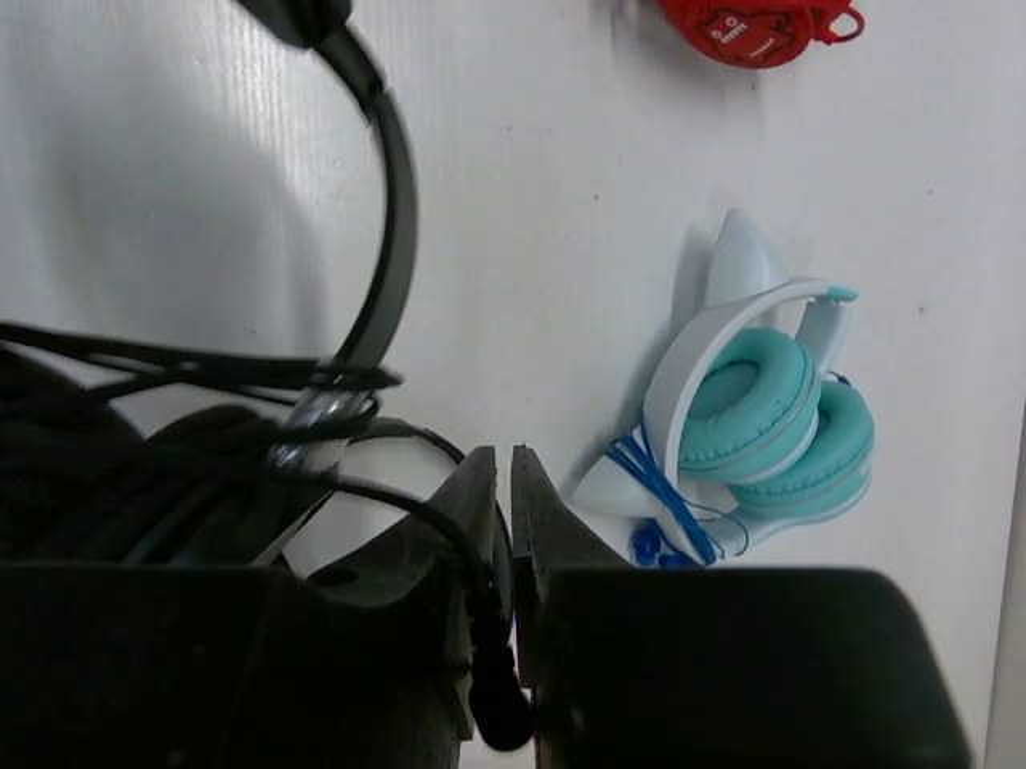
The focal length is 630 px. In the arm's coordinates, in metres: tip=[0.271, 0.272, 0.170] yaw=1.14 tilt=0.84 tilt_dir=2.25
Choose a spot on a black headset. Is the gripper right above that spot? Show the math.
Black headset: pixel (197, 492)
Going straight down, the gripper lands at: (367, 377)
Gap right in the picture ~ -0.066 m
Gap up in the picture ~ -0.007 m
Picture right, in the arm's axes = (cos(yaw), sin(yaw)) = (cos(1.14), sin(1.14)) = (0.418, 0.909)
Picture up, in the arm's axes = (-sin(yaw), cos(yaw)) = (-0.909, 0.418)
Move = gap right * picture right + gap up * picture up = -0.066 * (0.418, 0.909) + (-0.007) * (-0.909, 0.418) = (-0.021, -0.063) m
Goal = tip + move = (0.271, 0.272) + (-0.021, -0.063) = (0.250, 0.209) m
Distance to move = sqrt((-0.021)**2 + (-0.063)**2) = 0.066 m
Lined up (within 0.02 m)? 0.066 >= 0.02, so no
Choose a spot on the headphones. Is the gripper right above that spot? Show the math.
Headphones: pixel (746, 412)
Going straight down, the gripper lands at: (367, 377)
Gap right in the picture ~ 0.161 m
Gap up in the picture ~ -0.017 m
Picture right, in the arm's axes = (cos(yaw), sin(yaw)) = (cos(1.14), sin(1.14)) = (0.418, 0.909)
Picture up, in the arm's axes = (-sin(yaw), cos(yaw)) = (-0.909, 0.418)
Move = gap right * picture right + gap up * picture up = 0.161 * (0.418, 0.909) + (-0.017) * (-0.909, 0.418) = (0.083, 0.139) m
Goal = tip + move = (0.271, 0.272) + (0.083, 0.139) = (0.354, 0.411) m
Distance to move = sqrt(0.083**2 + 0.139**2) = 0.162 m
Lined up (within 0.02 m)? 0.162 >= 0.02, so no
